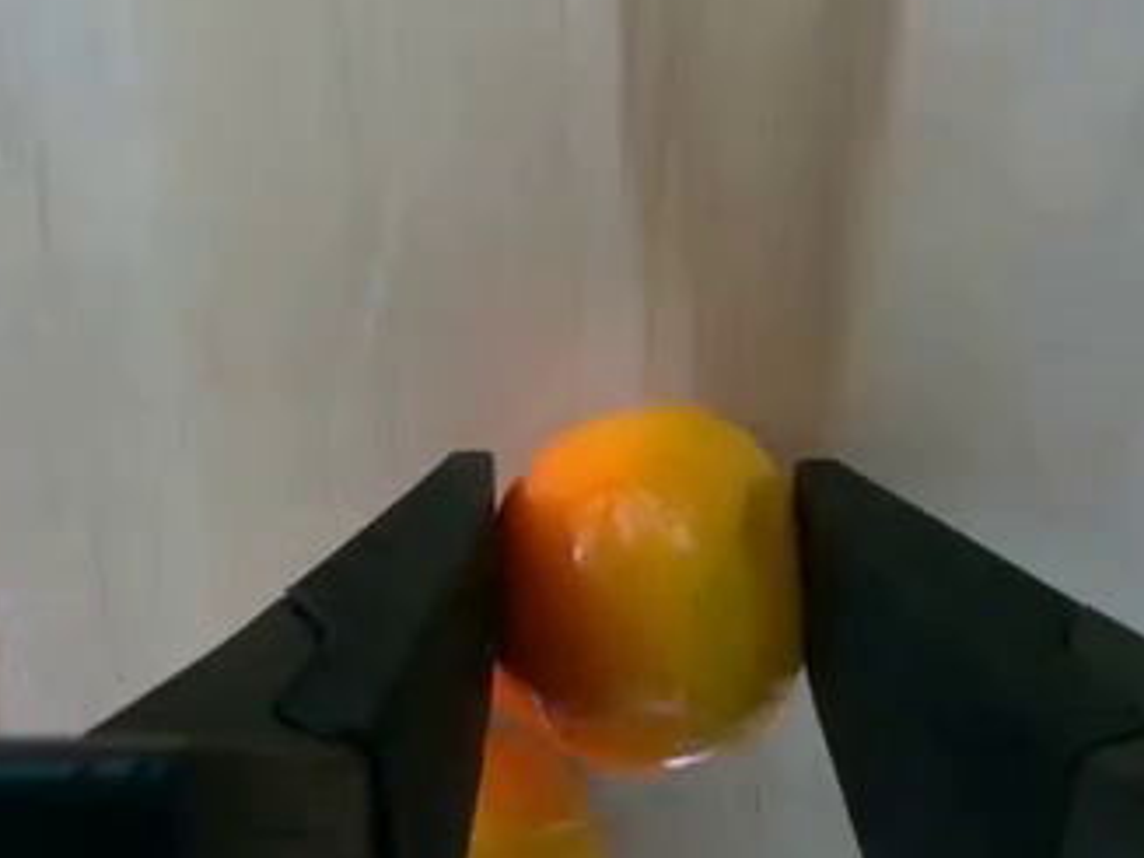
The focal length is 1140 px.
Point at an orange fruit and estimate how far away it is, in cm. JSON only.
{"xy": [652, 639], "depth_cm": 9.2}
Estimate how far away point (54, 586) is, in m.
0.131
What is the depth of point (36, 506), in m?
0.129
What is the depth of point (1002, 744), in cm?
6.6
